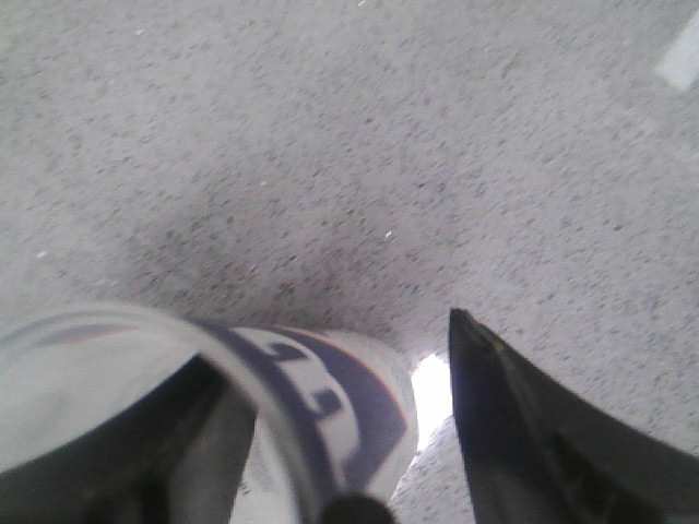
Who's closer to the camera, the spot at (116, 282) or the spot at (18, 475)?
Answer: The spot at (18, 475)
Find the distance between the spot at (535, 128) and the camera. (in centimeters)
Answer: 32.2 centimeters
Of the spot at (205, 388) and the spot at (372, 477), which has the smaller depth?
Answer: The spot at (205, 388)
What is the distance between the spot at (205, 388) and the spot at (372, 477), measured point to point (centimeters)?
Answer: 12.9 centimeters
